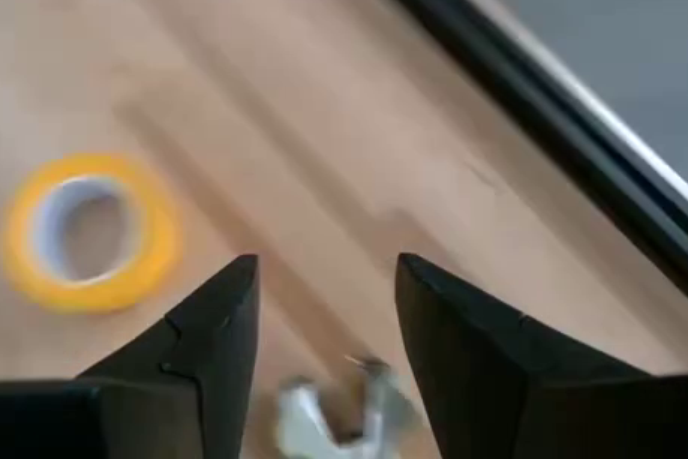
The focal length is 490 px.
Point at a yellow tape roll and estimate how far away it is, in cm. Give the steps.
Pixel: (80, 179)
Edges: (2, 233), (177, 233)
Size in the image = 177 - 2 = 175 px
Actual size ≈ 6.5 cm
Distance from the camera = focal length · actual size / size in the image = 490 · 6.5 / 175 = 18.2 cm
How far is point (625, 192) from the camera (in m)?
0.211
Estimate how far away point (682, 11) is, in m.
1.192
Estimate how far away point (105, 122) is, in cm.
22.2
